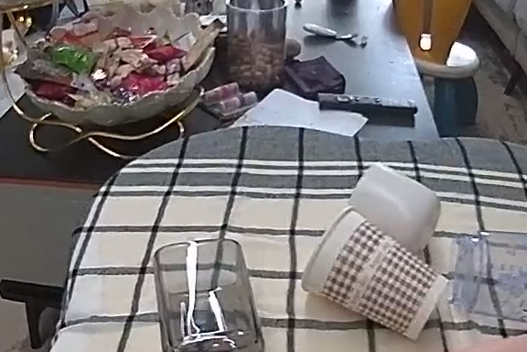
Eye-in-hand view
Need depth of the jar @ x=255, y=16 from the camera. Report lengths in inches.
32.7
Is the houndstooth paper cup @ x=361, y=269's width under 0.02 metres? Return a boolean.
false
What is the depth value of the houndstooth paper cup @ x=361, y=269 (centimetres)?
37.9
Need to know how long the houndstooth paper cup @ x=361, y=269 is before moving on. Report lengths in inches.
3.6
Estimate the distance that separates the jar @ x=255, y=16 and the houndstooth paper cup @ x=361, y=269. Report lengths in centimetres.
57.4
